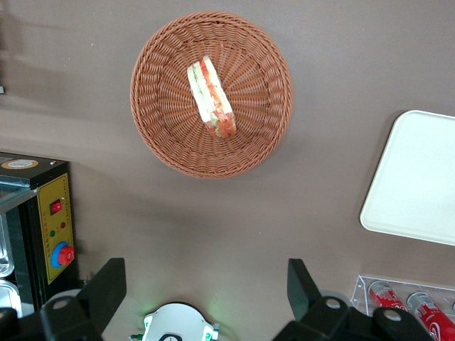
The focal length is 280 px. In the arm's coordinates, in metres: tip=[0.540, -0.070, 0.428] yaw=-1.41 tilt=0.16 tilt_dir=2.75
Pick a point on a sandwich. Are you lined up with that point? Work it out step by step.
Sandwich: pixel (211, 97)
Where the gripper would land: (239, 138)
Error right in the image ≈ -0.041 m
Error up in the image ≈ 0.085 m
Image right, in the arm's axes = (cos(yaw), sin(yaw)) = (cos(-1.41), sin(-1.41)) = (0.160, -0.987)
Image up, in the arm's axes = (-sin(yaw), cos(yaw)) = (0.987, 0.160)
Move = error right · image right + error up · image up = -0.041 · (0.160, -0.987) + 0.085 · (0.987, 0.160) = (0.077, 0.054) m
Target = tip + move = (0.540, -0.070) + (0.077, 0.054) = (0.617, -0.016) m
Length of the move = √(0.077² + 0.054²) = 0.094 m
Lined up (within 0.02 m)? 0.094 ≥ 0.02, so no
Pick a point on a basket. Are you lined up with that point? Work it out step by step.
Basket: pixel (163, 142)
Where the gripper would land: (239, 138)
Error right in the image ≈ -0.149 m
Error up in the image ≈ -0.003 m
Image right, in the arm's axes = (cos(yaw), sin(yaw)) = (cos(-1.41), sin(-1.41)) = (0.160, -0.987)
Image up, in the arm's axes = (-sin(yaw), cos(yaw)) = (0.987, 0.160)
Move = error right · image right + error up · image up = -0.149 · (0.160, -0.987) + (-0.003) · (0.987, 0.160) = (-0.027, 0.147) m
Target = tip + move = (0.540, -0.070) + (-0.027, 0.147) = (0.513, 0.077) m
Length of the move = √((-0.027)² + 0.147²) = 0.149 m
Lined up (within 0.02 m)? 0.149 ≥ 0.02, so no
